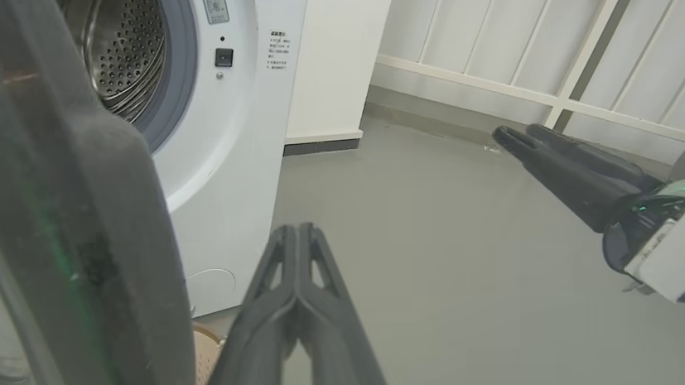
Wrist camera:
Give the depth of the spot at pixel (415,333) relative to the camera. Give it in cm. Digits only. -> 82.6
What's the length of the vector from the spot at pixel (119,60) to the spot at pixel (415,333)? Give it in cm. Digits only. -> 70.4
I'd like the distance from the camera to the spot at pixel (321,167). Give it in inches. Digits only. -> 52.7
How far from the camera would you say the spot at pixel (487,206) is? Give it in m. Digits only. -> 1.357
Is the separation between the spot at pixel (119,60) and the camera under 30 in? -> yes
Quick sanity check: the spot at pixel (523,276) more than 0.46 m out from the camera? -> yes
